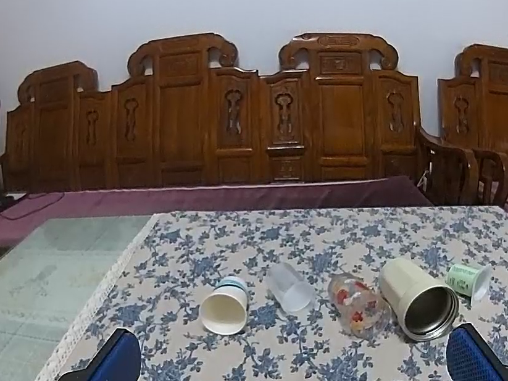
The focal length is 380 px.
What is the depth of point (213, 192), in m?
1.528
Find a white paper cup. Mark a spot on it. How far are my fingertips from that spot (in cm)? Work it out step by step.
Where the fingertips would meet: pixel (293, 321), depth: about 13.1 cm
White paper cup: pixel (224, 309), depth: about 53.9 cm
Ahead = object depth - fingertip depth = 53.9 - 13.1 = 40.8 cm
Right of the fingertips: about -10.2 cm
Down from the fingertips: about 9.1 cm
Distance = sqrt(ahead^2 + right^2 + down^2) = sqrt(40.8^2 + (-10.2)^2 + 9.1^2) = 43.0 cm
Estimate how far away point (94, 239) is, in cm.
86.5
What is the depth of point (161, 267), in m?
0.729
